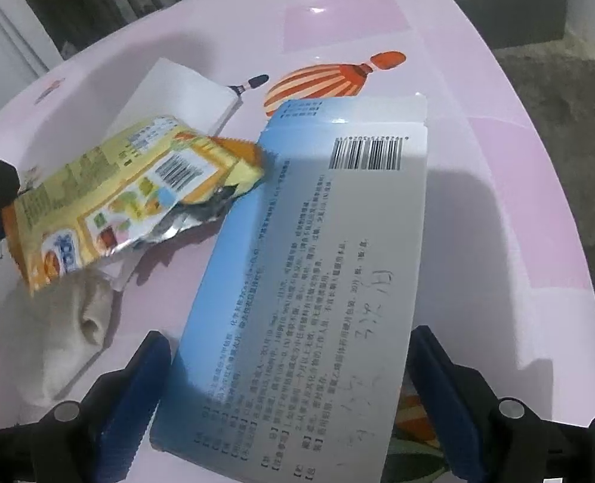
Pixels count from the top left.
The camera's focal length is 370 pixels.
From the lens, the point at column 336, row 14 is about 27.0 cm away.
The distance between the camera and the point at column 35, row 185 comes out to 26.9 cm.
From the look of it, the point at column 471, row 154 is 16.3 cm from the camera.
